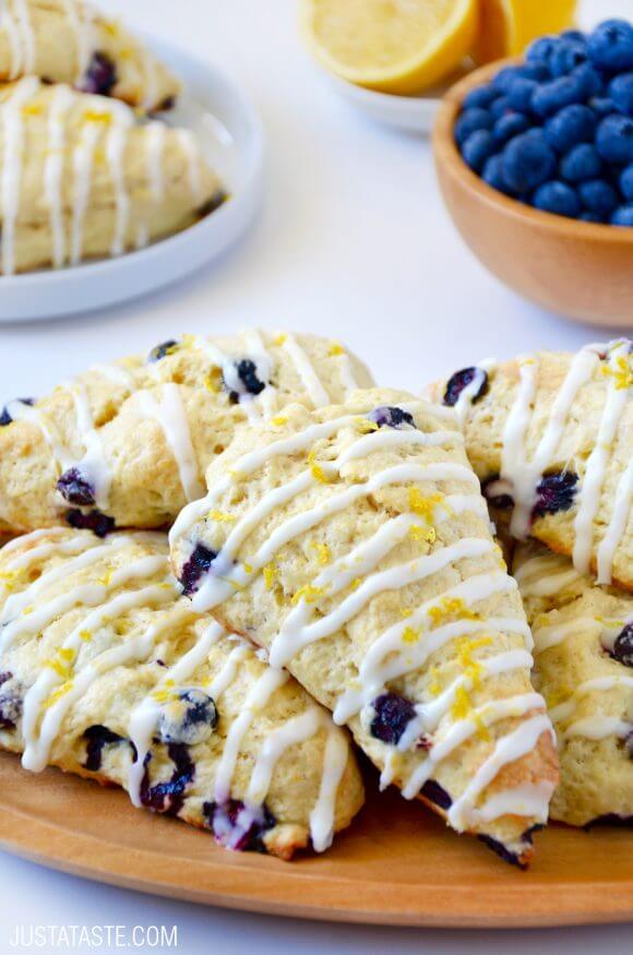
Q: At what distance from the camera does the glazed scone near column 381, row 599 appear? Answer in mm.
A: The camera is 352mm from the glazed scone near column 381, row 599.
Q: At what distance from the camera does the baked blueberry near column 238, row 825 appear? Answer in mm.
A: The camera is 355mm from the baked blueberry near column 238, row 825.
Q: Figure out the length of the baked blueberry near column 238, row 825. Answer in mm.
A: Looks like 13mm.
